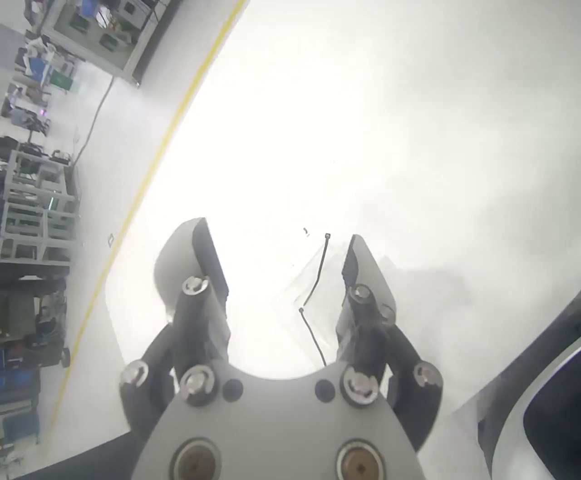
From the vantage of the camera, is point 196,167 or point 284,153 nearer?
point 284,153

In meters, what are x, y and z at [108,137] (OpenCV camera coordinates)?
(-2.271, -1.335, 2.698)

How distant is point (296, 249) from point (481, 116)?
221 mm

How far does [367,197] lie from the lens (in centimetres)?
22.9

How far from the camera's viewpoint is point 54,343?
8.638 feet

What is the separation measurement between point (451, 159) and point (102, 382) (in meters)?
3.06

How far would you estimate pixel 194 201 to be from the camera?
0.39 m

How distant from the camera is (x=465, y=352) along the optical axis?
16.9cm

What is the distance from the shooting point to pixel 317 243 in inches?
9.99

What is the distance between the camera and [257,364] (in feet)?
0.92

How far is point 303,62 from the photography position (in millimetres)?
297

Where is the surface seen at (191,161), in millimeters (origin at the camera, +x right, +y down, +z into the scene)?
(-174, -150, 409)

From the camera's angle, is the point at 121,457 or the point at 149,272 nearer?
the point at 149,272

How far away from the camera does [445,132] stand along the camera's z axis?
0.20m

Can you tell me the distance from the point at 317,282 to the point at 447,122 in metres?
0.20

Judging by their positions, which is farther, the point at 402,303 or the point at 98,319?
the point at 98,319

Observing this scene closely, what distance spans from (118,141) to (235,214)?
307.8 cm
